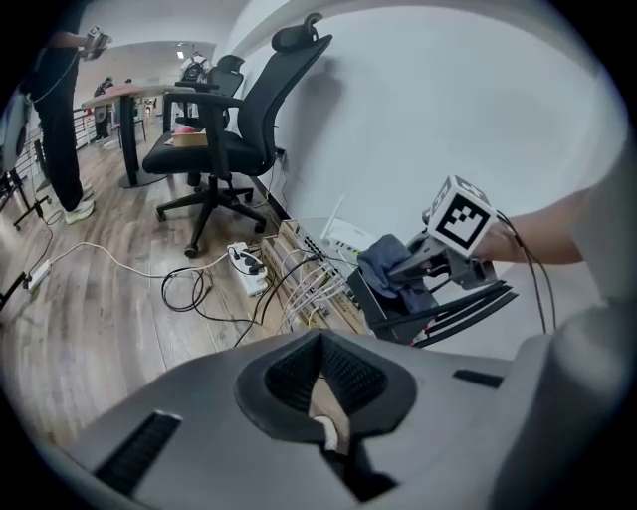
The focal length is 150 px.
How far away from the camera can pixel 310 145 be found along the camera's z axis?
664 millimetres

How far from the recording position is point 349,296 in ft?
1.169

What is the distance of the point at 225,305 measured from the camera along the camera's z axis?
0.537 metres

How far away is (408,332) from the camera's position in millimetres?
244

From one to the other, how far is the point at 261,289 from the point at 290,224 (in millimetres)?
248

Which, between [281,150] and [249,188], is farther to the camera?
[249,188]

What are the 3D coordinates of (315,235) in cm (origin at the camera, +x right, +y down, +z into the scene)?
(-0.9, -5.3, 40.6)

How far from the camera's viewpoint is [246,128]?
574 mm

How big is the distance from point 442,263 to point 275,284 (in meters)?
0.502

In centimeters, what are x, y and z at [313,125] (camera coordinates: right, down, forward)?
(-2.6, -64.8, 60.9)

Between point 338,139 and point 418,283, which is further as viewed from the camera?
point 338,139

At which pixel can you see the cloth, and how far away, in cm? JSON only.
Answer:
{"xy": [390, 267], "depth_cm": 25.3}

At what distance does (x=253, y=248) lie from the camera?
60.9 cm

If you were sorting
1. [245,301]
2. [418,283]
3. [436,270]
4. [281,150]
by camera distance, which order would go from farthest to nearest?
[281,150] > [245,301] > [418,283] > [436,270]

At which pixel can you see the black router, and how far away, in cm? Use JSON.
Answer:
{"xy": [396, 307], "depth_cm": 26.2}

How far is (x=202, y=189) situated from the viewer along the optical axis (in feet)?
2.741

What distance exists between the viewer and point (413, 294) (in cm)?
25.2

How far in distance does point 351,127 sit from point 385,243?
1.763 feet

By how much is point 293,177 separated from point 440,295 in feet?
2.971
